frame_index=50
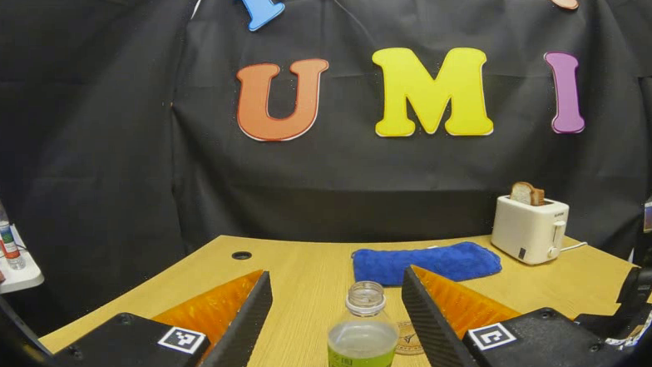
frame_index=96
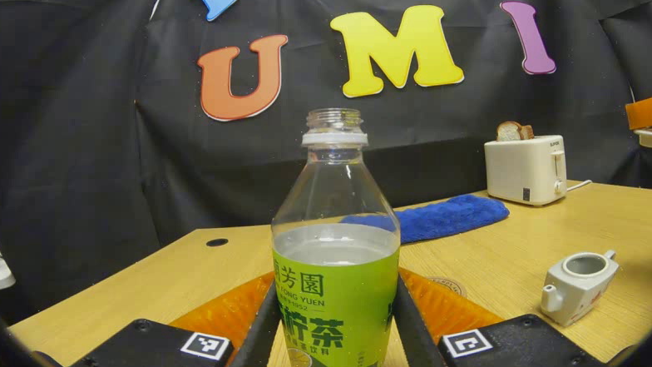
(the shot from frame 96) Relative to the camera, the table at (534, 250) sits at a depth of 25.7 cm.
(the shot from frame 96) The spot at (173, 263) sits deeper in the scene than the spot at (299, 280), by 30.2 cm.
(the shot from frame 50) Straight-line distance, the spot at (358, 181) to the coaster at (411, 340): 45.0 cm.
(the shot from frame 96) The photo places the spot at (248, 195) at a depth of 63.9 cm.
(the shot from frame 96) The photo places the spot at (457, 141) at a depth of 57.3 cm.
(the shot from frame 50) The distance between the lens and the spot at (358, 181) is 64.5 cm.
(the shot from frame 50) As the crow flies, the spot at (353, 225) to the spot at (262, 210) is 25.0 cm.
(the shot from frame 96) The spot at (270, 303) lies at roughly 10.7 cm from the camera.
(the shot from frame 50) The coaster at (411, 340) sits 25.5 cm from the camera.
